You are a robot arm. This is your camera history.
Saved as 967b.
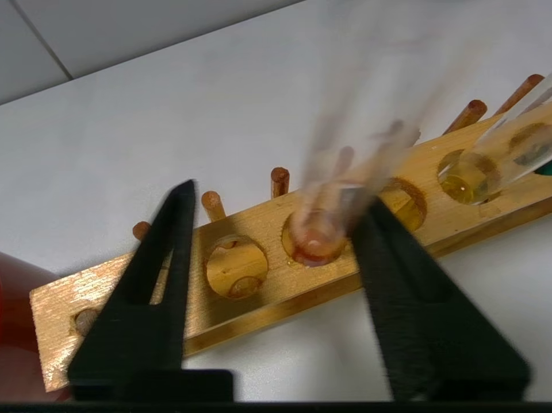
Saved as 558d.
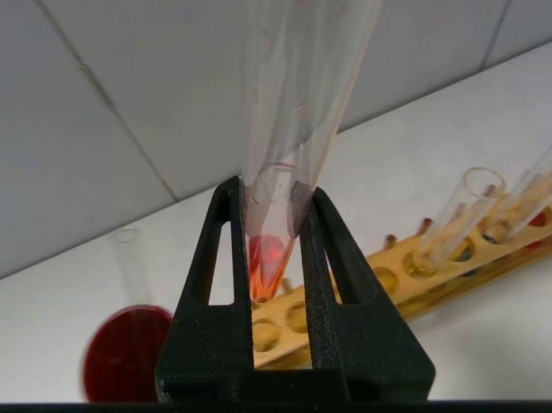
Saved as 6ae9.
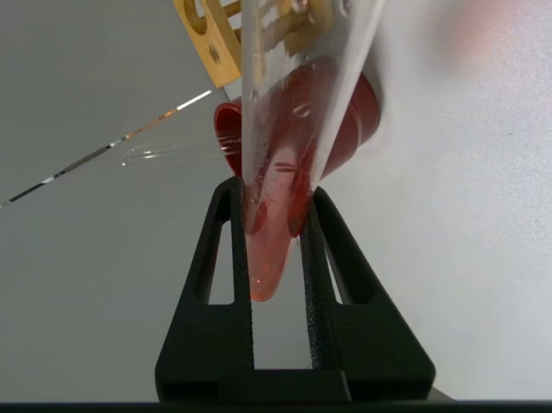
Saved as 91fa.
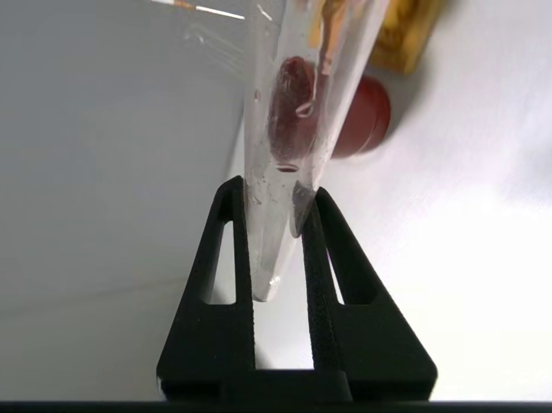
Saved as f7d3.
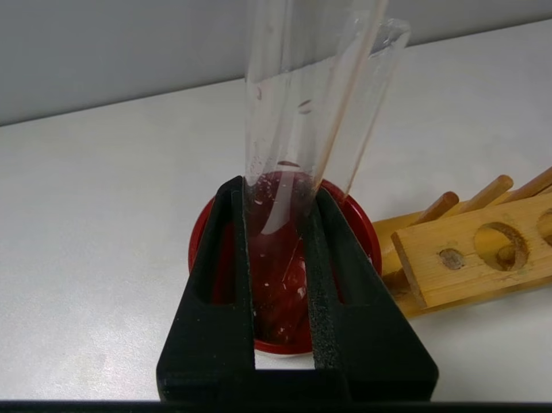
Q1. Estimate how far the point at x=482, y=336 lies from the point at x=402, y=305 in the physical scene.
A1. 55 mm.

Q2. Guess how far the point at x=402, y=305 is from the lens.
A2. 235 mm.

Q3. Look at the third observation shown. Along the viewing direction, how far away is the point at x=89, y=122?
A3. 373 mm.

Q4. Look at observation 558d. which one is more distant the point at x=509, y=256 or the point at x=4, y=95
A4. The point at x=509, y=256.

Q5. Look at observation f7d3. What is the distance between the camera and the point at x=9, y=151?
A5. 282 mm.

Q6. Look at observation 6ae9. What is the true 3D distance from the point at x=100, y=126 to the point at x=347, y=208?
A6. 272 mm.

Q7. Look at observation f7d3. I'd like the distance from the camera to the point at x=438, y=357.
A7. 235 mm.

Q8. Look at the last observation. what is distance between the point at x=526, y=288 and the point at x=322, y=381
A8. 249 mm.

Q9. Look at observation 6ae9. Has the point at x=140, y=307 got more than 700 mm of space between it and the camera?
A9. No.

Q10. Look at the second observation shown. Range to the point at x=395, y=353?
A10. 72 mm.

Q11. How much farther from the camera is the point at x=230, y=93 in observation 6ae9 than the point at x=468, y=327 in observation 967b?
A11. 358 mm.

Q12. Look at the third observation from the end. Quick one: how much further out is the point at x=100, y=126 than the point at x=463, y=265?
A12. 90 mm.

